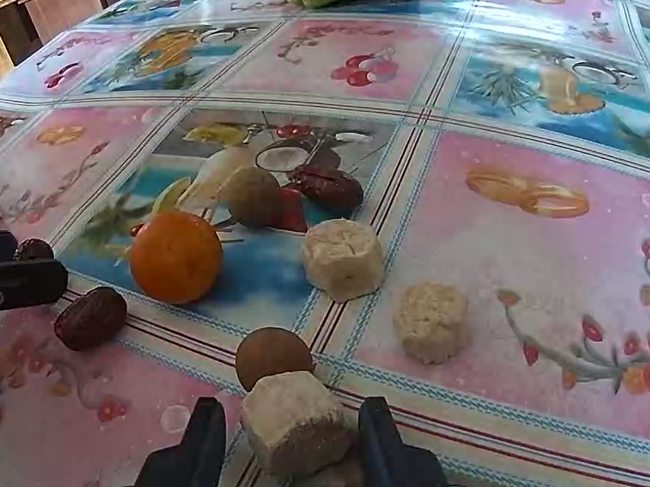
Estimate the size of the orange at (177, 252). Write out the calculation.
Real span ≈ 3.1 cm
Edges: (155, 298), (196, 215)
Span in pixels = √((196 − 155)² + (298 − 215)²) = 93 px
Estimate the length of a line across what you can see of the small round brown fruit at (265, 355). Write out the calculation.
Real span ≈ 2.0 cm
Edges: (235, 365), (305, 344)
Span in pixels = √((305 − 235)² + (365 − 344)²) = 73 px
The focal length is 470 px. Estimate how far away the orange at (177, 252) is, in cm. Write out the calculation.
Depth = focal length × real span / span in pixels = 470 × 3.1 / 93 = 15.7 cm
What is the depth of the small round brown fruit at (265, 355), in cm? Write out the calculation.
Depth = focal length × real span / span in pixels = 470 × 2.0 / 73 = 12.9 cm
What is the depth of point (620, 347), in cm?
12.0
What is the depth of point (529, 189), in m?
0.168
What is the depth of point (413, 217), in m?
0.168
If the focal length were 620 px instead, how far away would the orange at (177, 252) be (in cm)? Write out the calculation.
Depth = focal length × real span / span in pixels = 620 × 3.1 / 93 = 20.7 cm
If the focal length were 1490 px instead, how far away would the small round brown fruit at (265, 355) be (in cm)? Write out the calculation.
Depth = focal length × real span / span in pixels = 1490 × 2.0 / 73 = 40.8 cm
